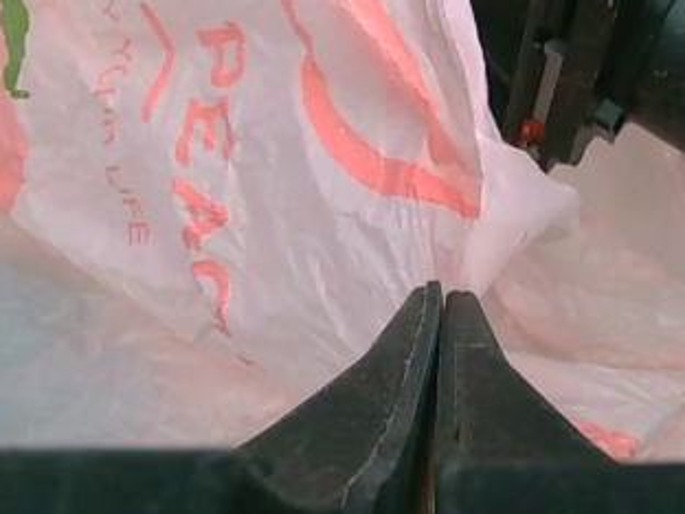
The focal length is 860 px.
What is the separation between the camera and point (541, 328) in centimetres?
29.9

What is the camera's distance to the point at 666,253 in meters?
0.351

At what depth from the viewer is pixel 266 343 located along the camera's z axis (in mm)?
205

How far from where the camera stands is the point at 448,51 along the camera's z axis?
17.9 cm

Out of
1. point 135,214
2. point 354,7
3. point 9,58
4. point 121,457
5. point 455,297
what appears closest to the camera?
point 121,457

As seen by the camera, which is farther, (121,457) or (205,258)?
(205,258)

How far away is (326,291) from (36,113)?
0.127 metres

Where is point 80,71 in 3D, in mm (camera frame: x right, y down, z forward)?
(-72, -52, 250)

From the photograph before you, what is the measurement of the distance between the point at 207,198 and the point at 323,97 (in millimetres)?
43

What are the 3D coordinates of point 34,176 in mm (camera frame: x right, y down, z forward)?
(-92, -25, 275)

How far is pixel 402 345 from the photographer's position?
0.381ft

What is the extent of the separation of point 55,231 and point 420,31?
0.138m

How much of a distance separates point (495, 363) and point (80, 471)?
78mm

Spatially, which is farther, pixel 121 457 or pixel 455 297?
pixel 455 297

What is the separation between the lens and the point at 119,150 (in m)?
0.242

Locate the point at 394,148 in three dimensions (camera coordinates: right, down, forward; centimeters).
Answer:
(1.1, -2.3, 18.1)

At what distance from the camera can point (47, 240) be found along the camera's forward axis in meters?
0.278

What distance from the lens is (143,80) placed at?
0.232 m

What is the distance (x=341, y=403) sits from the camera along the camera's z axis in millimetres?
97

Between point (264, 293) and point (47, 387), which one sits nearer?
point (264, 293)

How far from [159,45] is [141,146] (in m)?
0.027

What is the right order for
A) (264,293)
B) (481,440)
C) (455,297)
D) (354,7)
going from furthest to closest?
(264,293) → (354,7) → (455,297) → (481,440)

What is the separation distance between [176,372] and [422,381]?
0.190 metres
